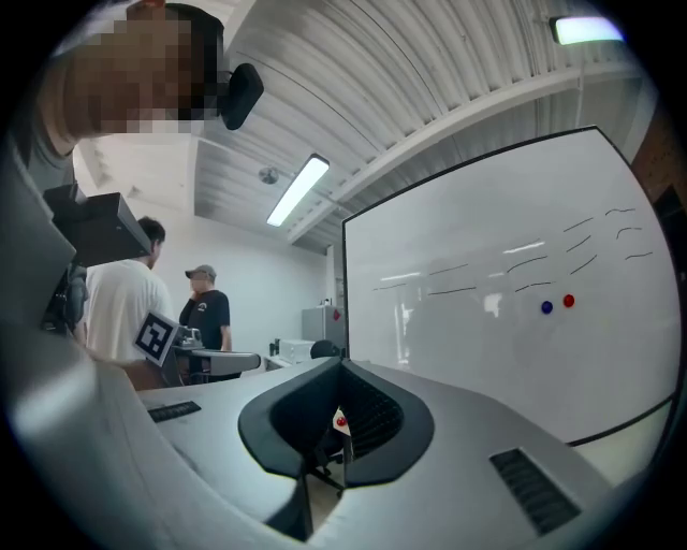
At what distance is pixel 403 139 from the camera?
1.403 m

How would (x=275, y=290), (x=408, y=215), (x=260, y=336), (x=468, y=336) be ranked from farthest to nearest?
1. (x=275, y=290)
2. (x=260, y=336)
3. (x=408, y=215)
4. (x=468, y=336)

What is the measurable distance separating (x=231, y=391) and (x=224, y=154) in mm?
2341

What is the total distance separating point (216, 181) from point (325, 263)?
2539mm

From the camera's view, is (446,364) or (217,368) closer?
(217,368)

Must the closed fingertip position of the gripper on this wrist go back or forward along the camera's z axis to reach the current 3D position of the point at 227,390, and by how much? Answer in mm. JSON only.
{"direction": "back", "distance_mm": 44}

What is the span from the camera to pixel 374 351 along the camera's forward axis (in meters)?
0.535

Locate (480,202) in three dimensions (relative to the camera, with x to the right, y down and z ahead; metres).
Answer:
(0.418, -0.222, 0.389)

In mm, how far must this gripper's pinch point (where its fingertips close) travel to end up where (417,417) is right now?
65

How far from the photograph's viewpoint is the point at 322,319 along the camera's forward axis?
2512 millimetres

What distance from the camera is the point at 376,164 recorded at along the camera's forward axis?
1.641 metres

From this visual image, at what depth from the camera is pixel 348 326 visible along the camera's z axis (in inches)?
25.08

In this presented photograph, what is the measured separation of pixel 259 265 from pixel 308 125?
2.204 m

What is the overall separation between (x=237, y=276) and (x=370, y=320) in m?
2.530

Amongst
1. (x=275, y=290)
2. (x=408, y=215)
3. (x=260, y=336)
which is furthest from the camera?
(x=275, y=290)

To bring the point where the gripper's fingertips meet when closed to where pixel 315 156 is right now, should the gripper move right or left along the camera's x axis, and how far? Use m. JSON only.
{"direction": "left", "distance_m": 0.249}

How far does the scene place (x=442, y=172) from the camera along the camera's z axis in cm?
48.7

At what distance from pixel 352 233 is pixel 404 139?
1562 mm

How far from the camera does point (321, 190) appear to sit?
84.27 inches

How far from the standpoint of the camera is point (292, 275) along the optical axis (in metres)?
2.996

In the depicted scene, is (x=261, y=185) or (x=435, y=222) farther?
(x=261, y=185)

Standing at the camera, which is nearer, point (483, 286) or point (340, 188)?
point (483, 286)

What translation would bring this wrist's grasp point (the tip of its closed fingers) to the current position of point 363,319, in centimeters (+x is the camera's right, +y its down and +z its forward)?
(7.8, 11.7, 49.0)

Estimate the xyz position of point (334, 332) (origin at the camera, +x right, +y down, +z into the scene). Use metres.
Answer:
(-0.166, 0.945, 2.557)

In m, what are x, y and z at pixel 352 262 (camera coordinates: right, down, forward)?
(0.035, -0.051, 0.694)

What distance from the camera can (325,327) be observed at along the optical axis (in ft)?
8.119

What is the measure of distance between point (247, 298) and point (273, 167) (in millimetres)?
1951
